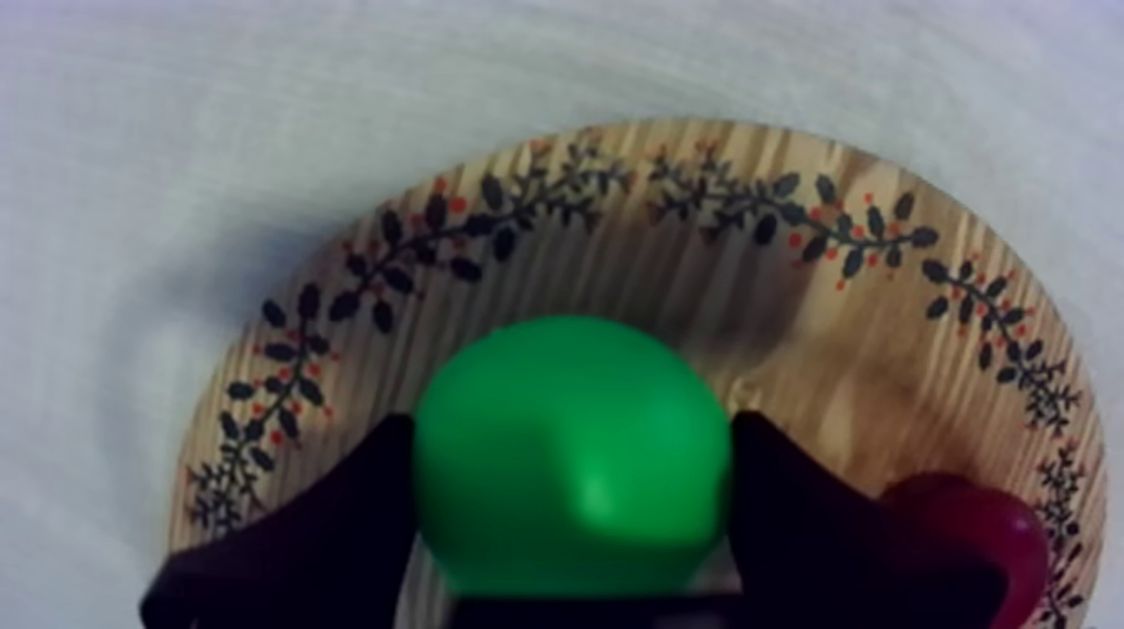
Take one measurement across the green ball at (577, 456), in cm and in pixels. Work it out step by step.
Physical span ≈ 6.0 cm
Edge pixels: (415, 456), (730, 456)
Apparent span = 730 - 415 = 315 px
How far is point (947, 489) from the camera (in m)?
0.16
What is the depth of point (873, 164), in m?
0.15
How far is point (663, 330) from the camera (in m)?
0.16
